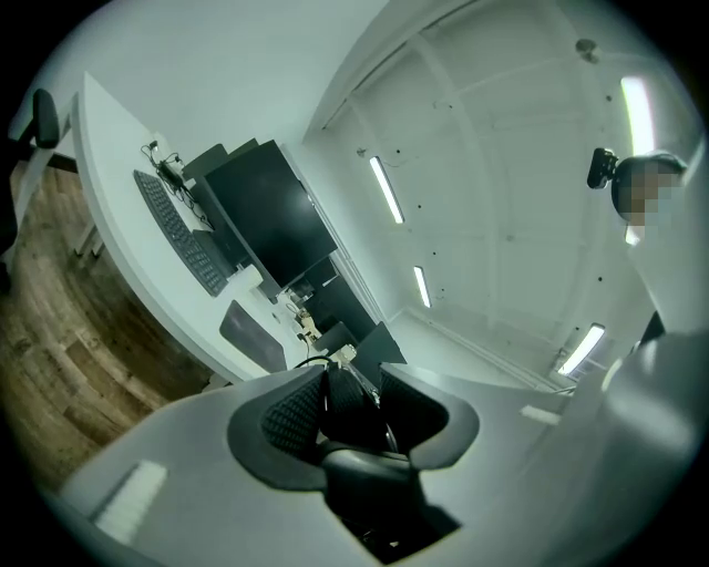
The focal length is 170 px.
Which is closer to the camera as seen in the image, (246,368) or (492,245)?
(246,368)

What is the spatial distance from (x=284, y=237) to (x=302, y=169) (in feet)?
10.498

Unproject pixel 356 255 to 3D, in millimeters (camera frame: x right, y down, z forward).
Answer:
(34, -637, 3850)

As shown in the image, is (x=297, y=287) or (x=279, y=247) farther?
(x=297, y=287)

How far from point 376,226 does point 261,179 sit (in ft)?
12.148

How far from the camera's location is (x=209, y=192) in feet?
1.446

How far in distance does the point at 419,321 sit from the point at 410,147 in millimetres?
4133

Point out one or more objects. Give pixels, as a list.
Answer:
- plain white ceiling (499, 166)

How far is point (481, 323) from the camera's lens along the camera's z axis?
125.60 inches

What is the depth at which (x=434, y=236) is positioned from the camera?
119.26 inches

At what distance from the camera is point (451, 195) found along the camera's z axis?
2254 mm

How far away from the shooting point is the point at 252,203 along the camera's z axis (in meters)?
0.524

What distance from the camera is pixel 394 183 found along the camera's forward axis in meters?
2.959

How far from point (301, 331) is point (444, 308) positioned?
4.090 metres

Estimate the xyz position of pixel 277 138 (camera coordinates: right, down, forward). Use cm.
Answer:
(-130.1, -242.8, 215.3)

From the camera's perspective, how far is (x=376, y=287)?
14.104 ft

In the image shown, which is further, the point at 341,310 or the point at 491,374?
the point at 491,374

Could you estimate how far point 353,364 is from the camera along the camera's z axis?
0.877 m
